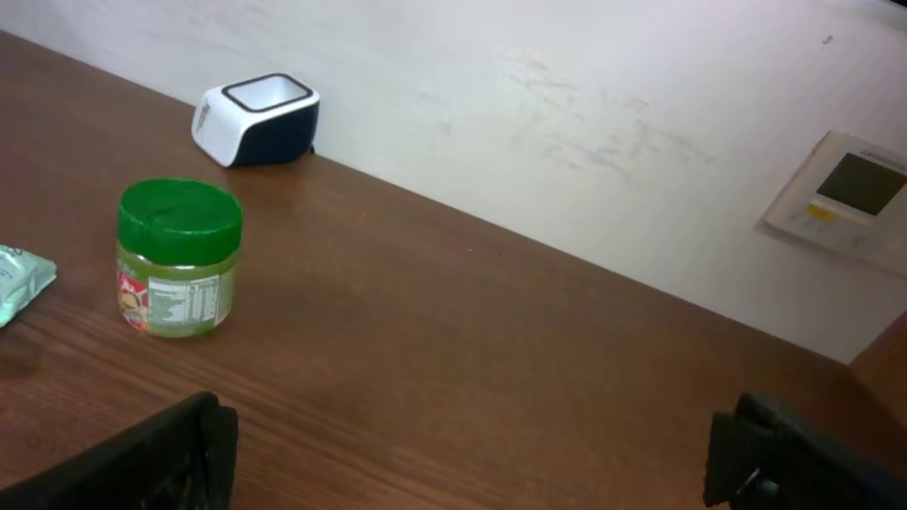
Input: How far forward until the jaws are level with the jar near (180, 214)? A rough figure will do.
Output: 18cm
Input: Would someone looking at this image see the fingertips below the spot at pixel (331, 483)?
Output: no
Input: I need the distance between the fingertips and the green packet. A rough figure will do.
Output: 30cm
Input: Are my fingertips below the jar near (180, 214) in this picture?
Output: yes
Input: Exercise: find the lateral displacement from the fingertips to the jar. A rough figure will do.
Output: left 16cm
